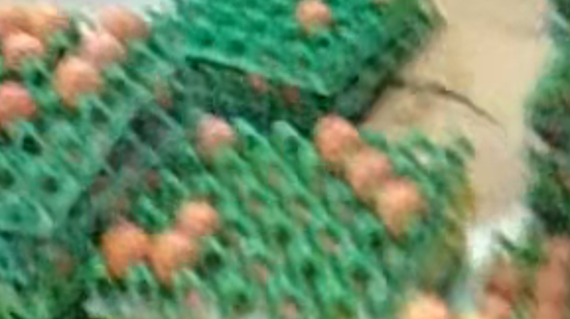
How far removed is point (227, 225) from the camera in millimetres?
1153

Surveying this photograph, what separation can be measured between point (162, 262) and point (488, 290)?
12.46 inches

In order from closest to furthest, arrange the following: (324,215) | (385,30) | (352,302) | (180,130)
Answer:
(352,302)
(324,215)
(180,130)
(385,30)

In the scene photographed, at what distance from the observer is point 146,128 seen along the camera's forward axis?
129.8 centimetres

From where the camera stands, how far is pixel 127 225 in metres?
1.181

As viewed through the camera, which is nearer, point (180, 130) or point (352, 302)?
point (352, 302)

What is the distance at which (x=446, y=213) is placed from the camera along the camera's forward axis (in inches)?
46.75

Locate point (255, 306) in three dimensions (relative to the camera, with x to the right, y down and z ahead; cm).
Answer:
(-2.6, 12.9, 106.5)

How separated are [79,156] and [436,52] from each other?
55.3 centimetres

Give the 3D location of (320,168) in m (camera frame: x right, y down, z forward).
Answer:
(0.036, 0.009, 1.214)

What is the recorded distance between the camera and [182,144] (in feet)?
4.204

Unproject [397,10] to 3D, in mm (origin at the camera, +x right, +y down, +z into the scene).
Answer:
(146, -193, 1576)

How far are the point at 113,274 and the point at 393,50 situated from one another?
23.72 inches

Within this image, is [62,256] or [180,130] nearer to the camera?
[62,256]

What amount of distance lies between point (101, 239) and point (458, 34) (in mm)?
613

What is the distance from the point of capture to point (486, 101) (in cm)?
155.9

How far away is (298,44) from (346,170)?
0.347 m

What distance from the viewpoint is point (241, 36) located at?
62.05 inches

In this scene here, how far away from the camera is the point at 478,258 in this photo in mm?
1248

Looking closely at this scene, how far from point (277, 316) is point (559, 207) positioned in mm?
355

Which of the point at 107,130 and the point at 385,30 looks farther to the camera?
the point at 385,30

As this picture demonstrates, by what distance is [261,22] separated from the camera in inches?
62.18

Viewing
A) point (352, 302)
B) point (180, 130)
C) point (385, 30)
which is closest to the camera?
point (352, 302)
